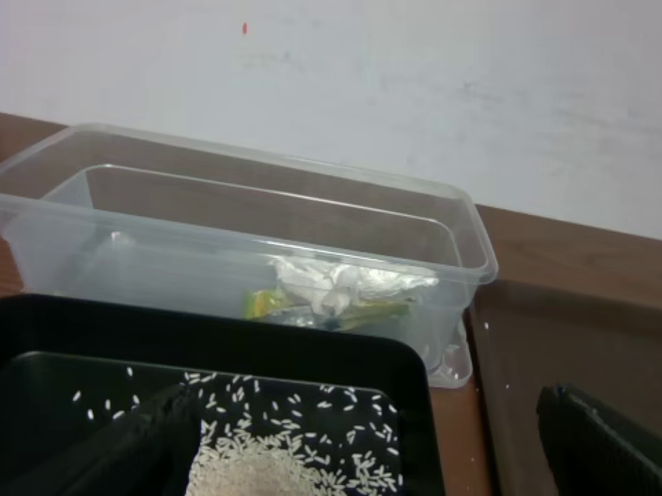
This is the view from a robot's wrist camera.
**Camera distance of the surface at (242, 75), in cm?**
Roughly 56.8 centimetres.

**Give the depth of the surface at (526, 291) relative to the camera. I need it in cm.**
Maybe 41.5 centimetres.

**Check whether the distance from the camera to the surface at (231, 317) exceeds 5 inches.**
yes

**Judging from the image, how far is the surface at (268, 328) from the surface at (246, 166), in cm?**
Straight line: 15.6 centimetres.

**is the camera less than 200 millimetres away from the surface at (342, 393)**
no

